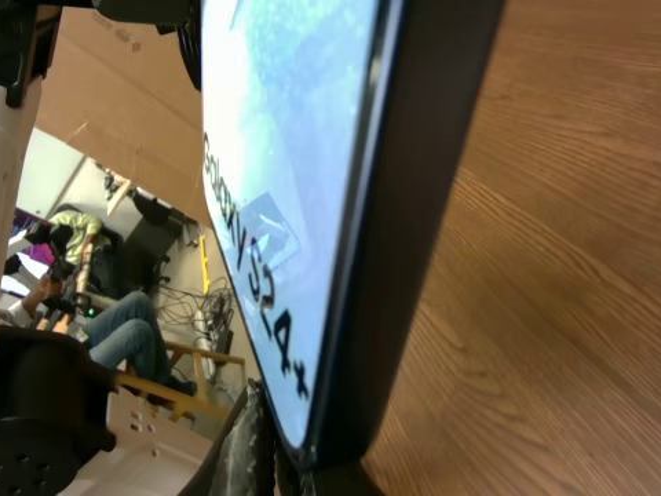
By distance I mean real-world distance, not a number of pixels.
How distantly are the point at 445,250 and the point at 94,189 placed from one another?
3679mm

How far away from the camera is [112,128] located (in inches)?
28.18

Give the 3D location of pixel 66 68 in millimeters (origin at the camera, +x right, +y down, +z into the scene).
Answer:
(-412, -281, 662)

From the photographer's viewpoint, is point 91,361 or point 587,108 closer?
point 91,361

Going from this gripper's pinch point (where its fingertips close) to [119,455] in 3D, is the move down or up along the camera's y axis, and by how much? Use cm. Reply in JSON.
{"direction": "down", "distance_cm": 10.3}

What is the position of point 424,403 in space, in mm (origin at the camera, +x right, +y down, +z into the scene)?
(110, 183, 537)

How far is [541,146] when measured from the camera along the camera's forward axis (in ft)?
1.930

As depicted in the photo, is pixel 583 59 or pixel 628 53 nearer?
pixel 628 53

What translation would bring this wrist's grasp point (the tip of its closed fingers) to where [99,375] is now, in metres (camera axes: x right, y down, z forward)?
(-0.160, 0.058, 0.218)

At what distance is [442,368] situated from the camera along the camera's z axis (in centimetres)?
54.0

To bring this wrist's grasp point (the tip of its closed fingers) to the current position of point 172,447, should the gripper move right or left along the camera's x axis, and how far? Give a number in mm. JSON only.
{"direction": "left", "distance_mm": 109}

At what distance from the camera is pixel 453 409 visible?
1.660 ft

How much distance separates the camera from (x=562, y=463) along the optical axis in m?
0.410

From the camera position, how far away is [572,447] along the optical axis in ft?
1.348

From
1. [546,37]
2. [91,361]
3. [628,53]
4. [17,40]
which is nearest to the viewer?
[17,40]

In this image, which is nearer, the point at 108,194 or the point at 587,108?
the point at 587,108

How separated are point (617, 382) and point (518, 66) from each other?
1.569 ft

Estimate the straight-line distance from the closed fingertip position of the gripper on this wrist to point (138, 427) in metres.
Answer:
0.266

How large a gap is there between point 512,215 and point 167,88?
56.3 cm

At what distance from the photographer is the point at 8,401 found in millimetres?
237

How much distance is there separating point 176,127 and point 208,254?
301.8cm

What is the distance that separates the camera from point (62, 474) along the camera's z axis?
25.4 centimetres

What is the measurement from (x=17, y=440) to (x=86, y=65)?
0.627 meters

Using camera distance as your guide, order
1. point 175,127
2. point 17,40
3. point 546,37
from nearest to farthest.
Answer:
point 17,40, point 546,37, point 175,127

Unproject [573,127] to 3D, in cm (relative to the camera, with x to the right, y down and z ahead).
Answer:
(29.5, -14.7, 56.6)

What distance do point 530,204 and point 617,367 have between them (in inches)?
8.47

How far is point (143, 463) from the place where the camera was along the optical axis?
0.300 m
